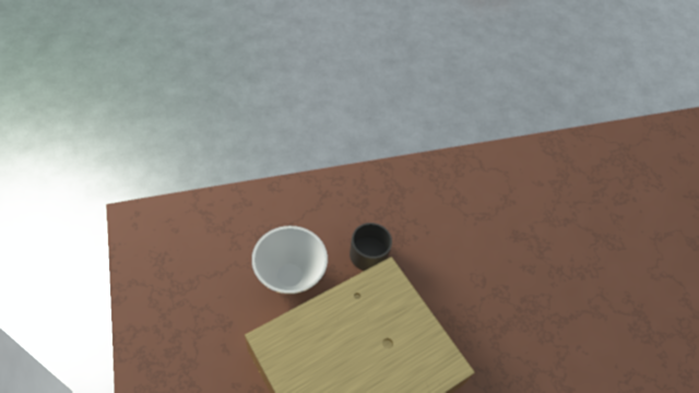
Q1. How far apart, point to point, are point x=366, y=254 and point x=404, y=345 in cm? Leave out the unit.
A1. 14.4

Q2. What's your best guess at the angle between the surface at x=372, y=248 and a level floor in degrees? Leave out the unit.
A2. 0

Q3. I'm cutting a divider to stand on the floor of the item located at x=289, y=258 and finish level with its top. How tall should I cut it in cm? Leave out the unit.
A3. 4.5

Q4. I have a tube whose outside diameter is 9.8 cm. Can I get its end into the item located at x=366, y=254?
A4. No.

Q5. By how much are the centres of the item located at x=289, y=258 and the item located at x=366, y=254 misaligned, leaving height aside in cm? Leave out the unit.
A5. 10.5

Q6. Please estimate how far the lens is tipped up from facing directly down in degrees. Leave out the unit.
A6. 34

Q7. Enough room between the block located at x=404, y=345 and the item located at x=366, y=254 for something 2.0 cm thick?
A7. No.

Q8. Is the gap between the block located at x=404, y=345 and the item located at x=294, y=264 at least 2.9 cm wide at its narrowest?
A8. No.

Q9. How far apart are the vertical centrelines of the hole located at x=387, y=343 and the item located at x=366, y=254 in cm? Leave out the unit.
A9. 13.5

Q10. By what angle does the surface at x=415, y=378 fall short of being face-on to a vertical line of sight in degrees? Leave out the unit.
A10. 0

